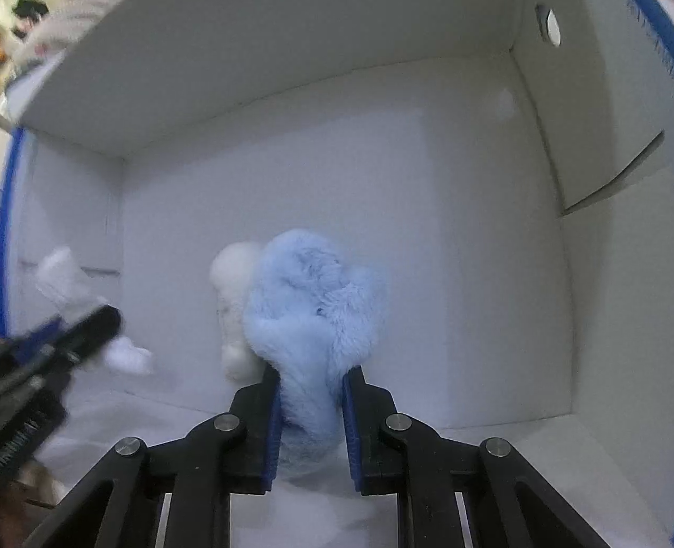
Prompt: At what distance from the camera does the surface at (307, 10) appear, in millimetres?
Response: About 125 millimetres from the camera.

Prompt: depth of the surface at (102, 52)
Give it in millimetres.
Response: Somewhere near 114 millimetres.

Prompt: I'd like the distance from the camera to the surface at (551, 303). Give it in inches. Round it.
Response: That's 5 inches.

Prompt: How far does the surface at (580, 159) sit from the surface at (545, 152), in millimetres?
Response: Close to 33 millimetres.

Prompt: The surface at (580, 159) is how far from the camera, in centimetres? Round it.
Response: I'd estimate 11 centimetres.

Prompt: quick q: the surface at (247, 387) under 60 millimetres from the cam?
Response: Nope

